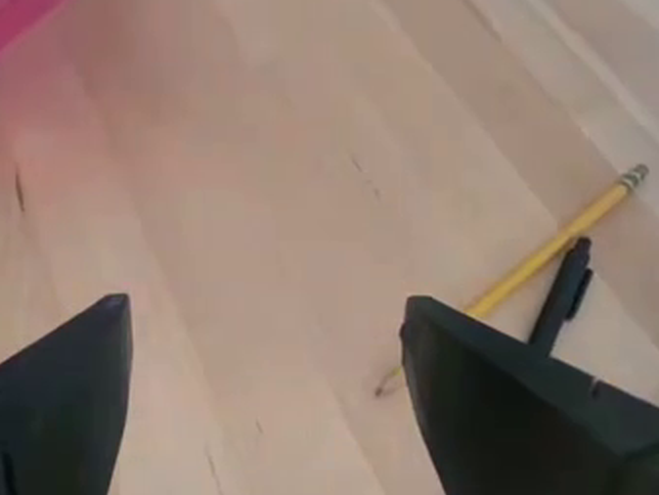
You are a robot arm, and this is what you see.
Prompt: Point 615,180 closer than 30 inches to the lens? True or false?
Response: true

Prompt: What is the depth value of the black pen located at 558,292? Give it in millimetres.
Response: 306 millimetres

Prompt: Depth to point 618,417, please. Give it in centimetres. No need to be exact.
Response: 7 centimetres

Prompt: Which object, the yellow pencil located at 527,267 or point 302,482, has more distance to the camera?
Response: the yellow pencil located at 527,267

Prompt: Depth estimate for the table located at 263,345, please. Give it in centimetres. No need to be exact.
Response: 27 centimetres

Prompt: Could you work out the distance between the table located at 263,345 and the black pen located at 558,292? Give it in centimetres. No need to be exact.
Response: 13 centimetres

